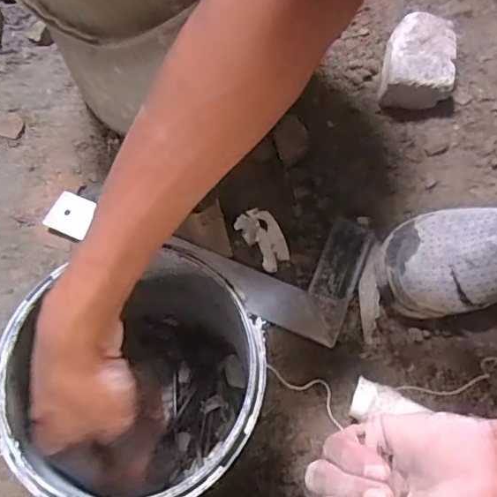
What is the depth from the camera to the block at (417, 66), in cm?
62.2
